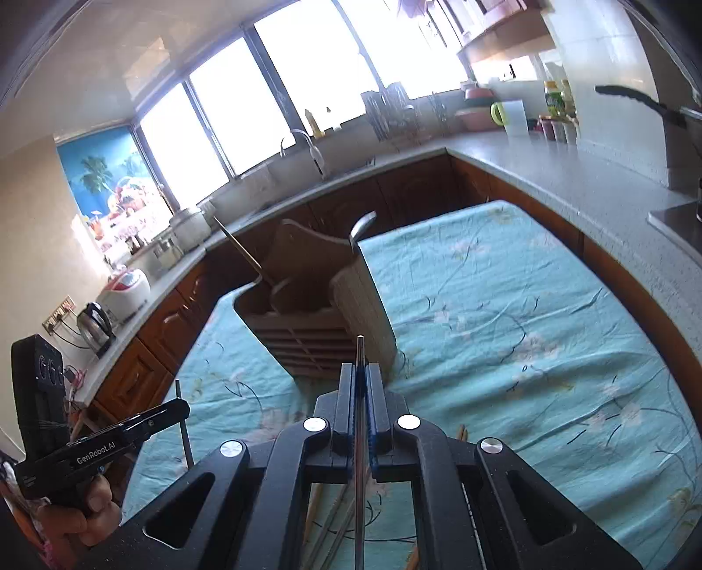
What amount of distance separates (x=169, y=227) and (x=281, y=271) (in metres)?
1.955

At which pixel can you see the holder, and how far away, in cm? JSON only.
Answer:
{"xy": [316, 319], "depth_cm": 24.6}

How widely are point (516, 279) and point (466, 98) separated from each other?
4.811ft

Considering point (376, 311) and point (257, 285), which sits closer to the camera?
point (376, 311)

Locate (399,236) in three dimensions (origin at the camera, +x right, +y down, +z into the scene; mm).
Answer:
(89, -135, 548)

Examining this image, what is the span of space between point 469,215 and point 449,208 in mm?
759

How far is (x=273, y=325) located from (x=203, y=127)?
2212 mm

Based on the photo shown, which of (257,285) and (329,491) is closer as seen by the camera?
(329,491)

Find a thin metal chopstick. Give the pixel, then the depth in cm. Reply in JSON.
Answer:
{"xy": [360, 351], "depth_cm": 13.7}

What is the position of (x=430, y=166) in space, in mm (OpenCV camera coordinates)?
(331, -607, 1081)

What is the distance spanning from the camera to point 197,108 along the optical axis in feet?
4.767

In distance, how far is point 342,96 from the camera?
4.778 feet

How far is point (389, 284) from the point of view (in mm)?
437

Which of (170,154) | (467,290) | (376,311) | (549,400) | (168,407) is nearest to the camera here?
(168,407)

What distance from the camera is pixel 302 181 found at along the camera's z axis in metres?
1.654

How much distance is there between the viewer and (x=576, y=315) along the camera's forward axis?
235 mm

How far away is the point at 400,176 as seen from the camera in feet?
3.705

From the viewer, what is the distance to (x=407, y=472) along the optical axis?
6.5cm

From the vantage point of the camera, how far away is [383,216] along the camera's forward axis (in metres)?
1.257
